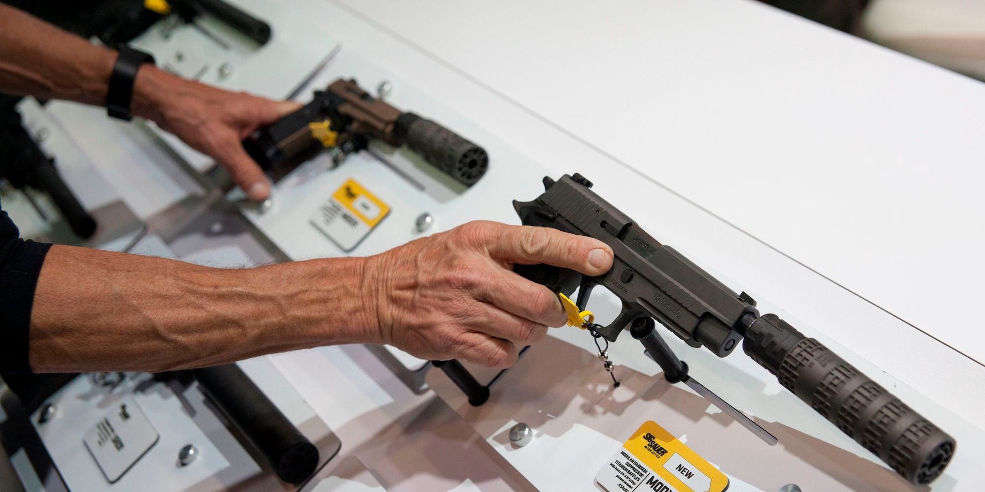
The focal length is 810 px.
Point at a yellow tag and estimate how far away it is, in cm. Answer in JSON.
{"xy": [349, 214], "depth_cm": 71.1}
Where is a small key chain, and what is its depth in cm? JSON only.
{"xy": [592, 328], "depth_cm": 54.7}
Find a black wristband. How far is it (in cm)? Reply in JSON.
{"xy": [124, 81], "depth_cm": 80.1}
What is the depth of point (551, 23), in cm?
80.9
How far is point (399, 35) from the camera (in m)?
0.873
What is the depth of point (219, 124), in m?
0.783
